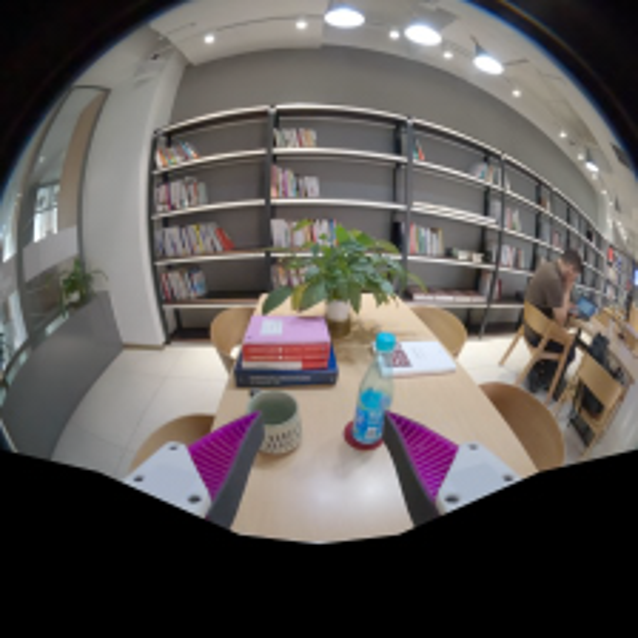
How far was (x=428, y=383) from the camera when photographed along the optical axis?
0.617 metres

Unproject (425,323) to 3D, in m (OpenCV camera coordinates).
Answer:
(0.529, 0.025, 1.170)

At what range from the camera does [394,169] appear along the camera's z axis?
188.3cm

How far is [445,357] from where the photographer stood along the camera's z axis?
701 mm

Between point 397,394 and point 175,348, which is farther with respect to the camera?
point 175,348

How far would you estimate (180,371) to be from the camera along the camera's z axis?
1.796 metres

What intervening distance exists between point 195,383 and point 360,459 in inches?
65.18

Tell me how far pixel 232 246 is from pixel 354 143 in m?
1.421

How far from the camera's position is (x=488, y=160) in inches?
68.52

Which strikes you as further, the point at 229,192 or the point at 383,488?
the point at 229,192

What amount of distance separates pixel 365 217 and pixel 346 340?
159.4cm

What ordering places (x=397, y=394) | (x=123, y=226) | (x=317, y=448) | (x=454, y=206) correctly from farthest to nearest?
(x=454, y=206) > (x=123, y=226) > (x=397, y=394) > (x=317, y=448)

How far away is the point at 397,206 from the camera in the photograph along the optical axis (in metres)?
1.767

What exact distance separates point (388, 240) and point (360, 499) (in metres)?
2.173

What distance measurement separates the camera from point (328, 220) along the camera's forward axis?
1981 mm

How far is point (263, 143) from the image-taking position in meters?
1.730

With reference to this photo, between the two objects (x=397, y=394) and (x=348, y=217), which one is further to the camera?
(x=348, y=217)

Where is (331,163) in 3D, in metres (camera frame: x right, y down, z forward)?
(0.103, -1.337, 1.859)

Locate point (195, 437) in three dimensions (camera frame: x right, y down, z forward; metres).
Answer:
(-0.312, 0.297, 0.512)

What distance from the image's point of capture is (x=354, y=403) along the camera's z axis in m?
0.560

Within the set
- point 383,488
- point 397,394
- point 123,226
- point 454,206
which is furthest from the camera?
point 454,206

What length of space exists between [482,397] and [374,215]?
1.893 meters

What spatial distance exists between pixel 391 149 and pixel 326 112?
0.685 m
